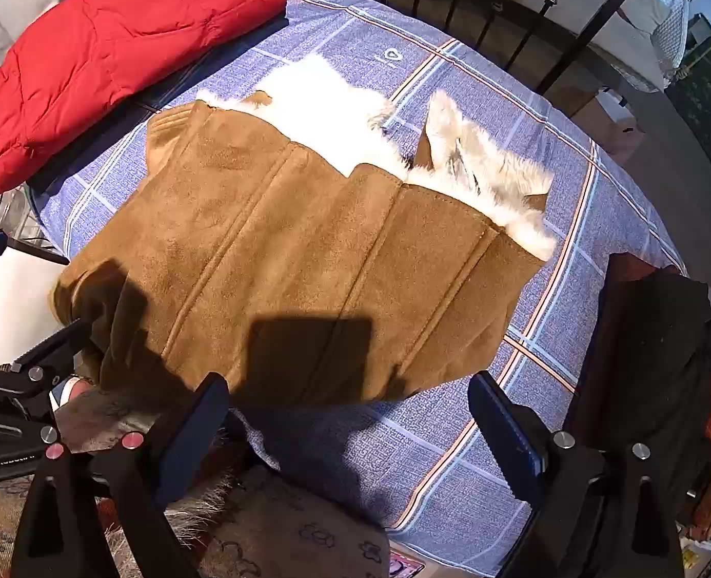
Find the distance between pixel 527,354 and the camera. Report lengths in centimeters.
35.0 cm

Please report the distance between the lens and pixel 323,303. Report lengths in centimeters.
23.0 cm

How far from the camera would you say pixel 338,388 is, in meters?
0.267 m

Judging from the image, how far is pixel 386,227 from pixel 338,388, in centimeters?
14.4 cm

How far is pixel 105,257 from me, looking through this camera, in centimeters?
17.2 cm

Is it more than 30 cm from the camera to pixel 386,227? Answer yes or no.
no

